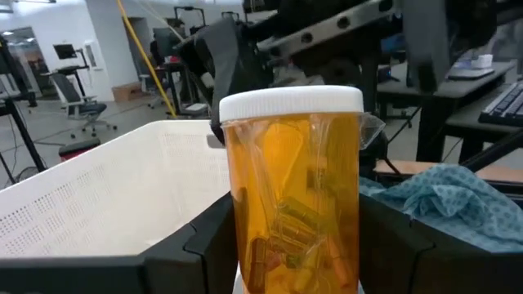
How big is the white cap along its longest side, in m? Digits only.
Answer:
0.045
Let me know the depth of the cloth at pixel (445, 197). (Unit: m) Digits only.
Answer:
0.444
